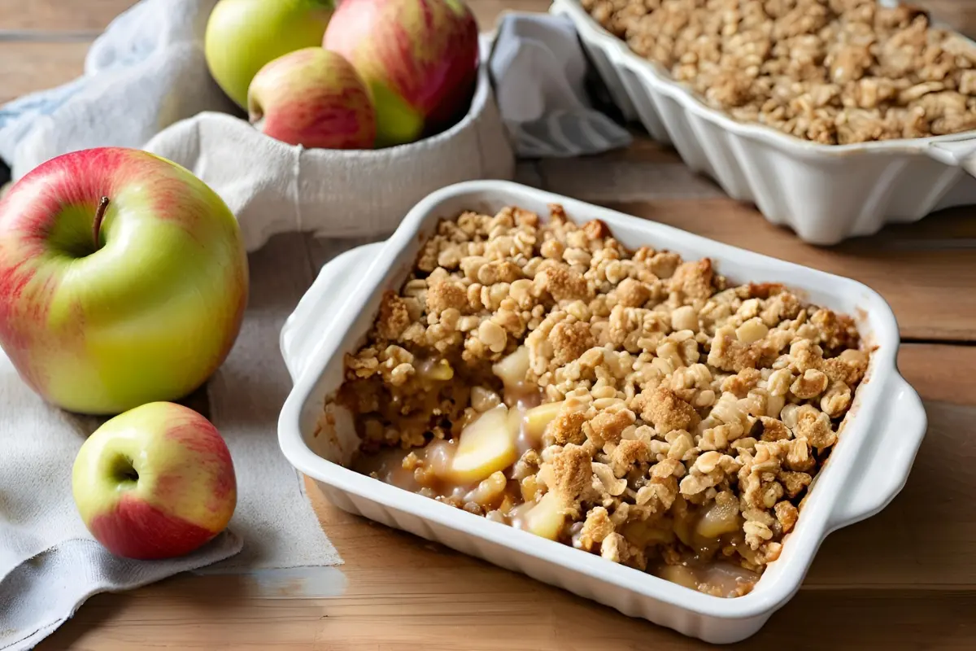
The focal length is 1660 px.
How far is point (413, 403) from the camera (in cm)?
74.1
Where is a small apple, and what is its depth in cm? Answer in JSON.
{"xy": [155, 482], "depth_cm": 67.7}
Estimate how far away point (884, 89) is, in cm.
81.1
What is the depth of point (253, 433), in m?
0.768
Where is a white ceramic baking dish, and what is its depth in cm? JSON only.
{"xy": [551, 561], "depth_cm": 64.3}
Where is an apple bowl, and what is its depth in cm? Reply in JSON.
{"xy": [336, 174], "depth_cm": 81.4}
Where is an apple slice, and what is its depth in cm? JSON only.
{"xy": [484, 447], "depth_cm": 71.5}
